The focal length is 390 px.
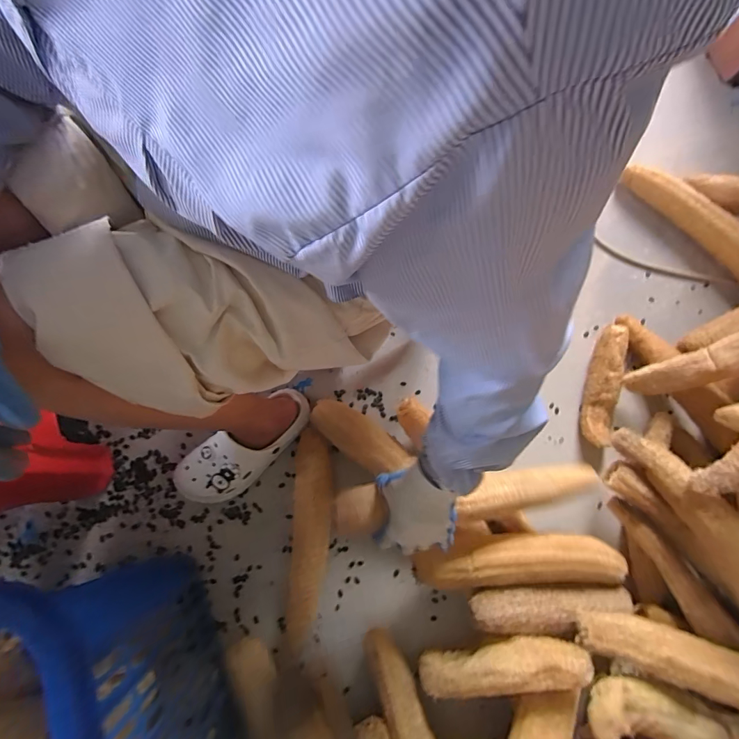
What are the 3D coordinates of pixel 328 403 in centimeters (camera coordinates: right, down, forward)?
(-7.4, 6.2, 70.0)

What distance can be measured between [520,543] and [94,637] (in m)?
0.550

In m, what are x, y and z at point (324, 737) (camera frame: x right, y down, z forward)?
(-0.064, 0.528, 0.559)

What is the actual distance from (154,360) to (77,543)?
23.60 inches

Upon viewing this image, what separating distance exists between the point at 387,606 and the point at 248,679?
0.254 meters

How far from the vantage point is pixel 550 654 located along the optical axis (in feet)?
1.789

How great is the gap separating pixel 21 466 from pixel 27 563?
57.6 centimetres

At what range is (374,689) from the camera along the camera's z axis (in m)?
0.640

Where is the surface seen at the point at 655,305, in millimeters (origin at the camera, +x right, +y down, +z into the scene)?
(601, -134, 817)

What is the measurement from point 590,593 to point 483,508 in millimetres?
254

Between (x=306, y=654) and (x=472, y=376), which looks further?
(x=306, y=654)

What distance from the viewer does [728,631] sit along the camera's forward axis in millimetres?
578

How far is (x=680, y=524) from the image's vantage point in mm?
605

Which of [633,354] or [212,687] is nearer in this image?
[212,687]

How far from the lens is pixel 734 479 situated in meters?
0.544

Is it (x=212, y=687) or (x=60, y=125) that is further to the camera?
(x=212, y=687)

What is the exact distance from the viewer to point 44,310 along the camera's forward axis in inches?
11.86

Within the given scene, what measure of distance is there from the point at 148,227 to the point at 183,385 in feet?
0.541

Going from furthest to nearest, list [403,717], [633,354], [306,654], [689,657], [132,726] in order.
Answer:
[633,354] → [306,654] → [403,717] → [689,657] → [132,726]

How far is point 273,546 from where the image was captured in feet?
2.333

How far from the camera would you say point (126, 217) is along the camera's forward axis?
38.0 centimetres

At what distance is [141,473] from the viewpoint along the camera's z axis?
2.389 ft

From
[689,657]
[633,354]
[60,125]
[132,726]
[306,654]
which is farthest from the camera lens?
[633,354]
